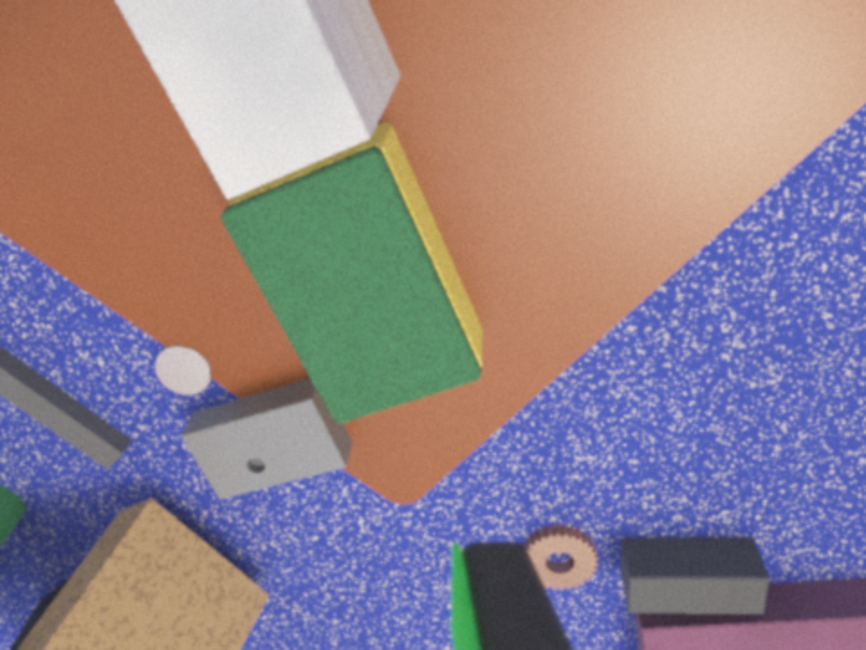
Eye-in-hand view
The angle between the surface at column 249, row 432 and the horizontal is 0 degrees.
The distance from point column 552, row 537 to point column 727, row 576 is 0.074 m.
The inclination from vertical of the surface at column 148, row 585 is 21 degrees.
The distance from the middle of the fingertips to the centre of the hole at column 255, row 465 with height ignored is 0.146 m.
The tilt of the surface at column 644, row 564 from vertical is 0 degrees.
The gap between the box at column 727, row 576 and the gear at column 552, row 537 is 0.011 m.
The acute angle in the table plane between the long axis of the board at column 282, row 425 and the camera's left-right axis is 20 degrees.
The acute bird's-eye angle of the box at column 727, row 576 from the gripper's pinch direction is 6 degrees.
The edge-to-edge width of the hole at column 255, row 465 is 0.008 m.
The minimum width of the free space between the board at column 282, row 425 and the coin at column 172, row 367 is 0.009 m.
